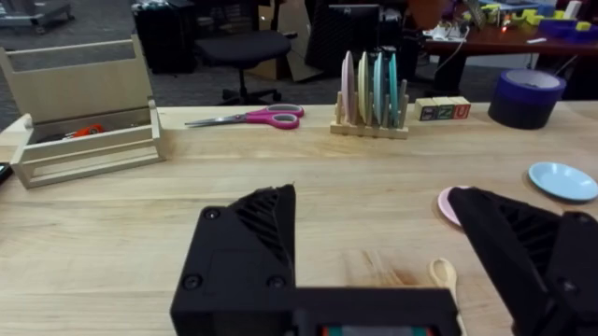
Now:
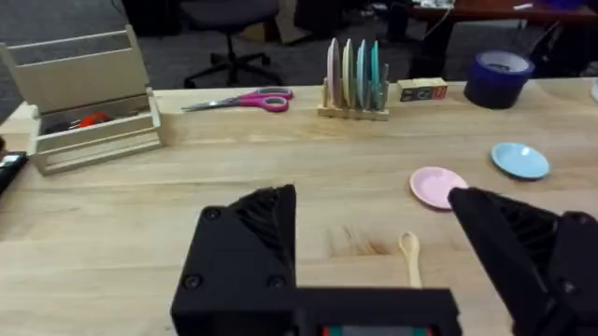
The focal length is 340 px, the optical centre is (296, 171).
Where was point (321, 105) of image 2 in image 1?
[335, 122]
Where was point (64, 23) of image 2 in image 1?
[84, 61]
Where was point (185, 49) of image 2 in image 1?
[198, 85]
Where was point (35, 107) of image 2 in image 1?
[28, 117]
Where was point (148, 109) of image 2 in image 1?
[149, 122]
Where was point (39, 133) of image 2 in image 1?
[29, 142]
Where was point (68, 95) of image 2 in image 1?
[65, 105]
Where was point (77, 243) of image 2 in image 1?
[50, 262]
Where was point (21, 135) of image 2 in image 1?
[11, 148]
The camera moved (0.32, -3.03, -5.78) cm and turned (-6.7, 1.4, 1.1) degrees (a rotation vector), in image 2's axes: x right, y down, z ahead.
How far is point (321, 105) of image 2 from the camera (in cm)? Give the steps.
In image 1: (335, 122)
Lens distortion: small
Corrected for the turn = (335, 122) rotated by (6.7, -1.4, -1.1) degrees = (326, 80)
Parallax in y = 80 - 105 = -25 px
Pixels from centre = 80 - 171 = -91 px
Depth = (focal length * move down - pixels from centre * move ahead) / parallax = (340 * (-3.03) - (-91) * (-5.78)) / (-25) = (-1030.2 - 525.98) / (-25) = -1556.18 / (-25) = 62.2 cm
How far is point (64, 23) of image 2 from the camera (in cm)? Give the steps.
In image 1: (84, 61)
Lens distortion: small
Corrected for the turn = (84, 61) rotated by (6.7, -1.4, -1.1) degrees = (59, 17)
Parallax in y = 17 - 23 = -6 px, too small to triangulate
Depth by eye ~ 300.9 cm
